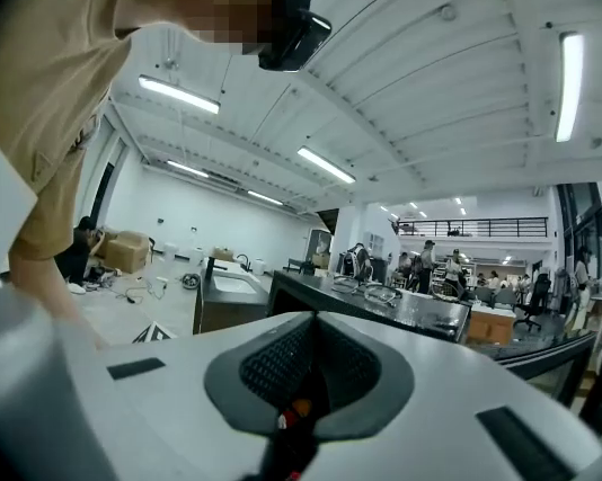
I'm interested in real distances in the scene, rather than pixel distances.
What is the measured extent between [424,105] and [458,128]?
55.1 cm

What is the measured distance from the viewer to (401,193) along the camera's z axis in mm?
2957

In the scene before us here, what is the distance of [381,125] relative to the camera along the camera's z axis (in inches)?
65.17

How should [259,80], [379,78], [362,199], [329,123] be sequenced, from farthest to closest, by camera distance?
1. [362,199]
2. [329,123]
3. [259,80]
4. [379,78]

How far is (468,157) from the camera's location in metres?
1.503

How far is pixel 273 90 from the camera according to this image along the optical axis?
154.5cm

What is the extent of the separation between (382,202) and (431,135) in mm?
1990

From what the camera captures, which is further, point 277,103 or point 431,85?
point 277,103

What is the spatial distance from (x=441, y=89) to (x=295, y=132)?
6.213 feet

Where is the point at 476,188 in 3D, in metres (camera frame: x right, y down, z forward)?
(3.011, -0.854, 1.947)

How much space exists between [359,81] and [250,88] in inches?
49.28

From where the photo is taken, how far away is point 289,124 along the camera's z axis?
2049 millimetres

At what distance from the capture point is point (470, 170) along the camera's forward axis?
66.87 inches

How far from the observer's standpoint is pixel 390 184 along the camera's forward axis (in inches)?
109.06

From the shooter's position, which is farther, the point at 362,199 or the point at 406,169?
the point at 362,199

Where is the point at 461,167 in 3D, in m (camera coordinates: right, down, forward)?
(2.381, -1.071, 1.733)

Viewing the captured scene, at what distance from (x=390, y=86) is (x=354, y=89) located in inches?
14.61

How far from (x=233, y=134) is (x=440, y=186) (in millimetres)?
3753

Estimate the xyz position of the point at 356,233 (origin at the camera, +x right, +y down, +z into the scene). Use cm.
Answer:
(120.1, -13.8, 352.0)

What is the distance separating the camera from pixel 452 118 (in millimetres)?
1134

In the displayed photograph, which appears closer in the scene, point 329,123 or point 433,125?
point 433,125

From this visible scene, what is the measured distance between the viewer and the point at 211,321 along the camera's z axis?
774mm

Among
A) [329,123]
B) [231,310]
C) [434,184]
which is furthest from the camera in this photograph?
[434,184]
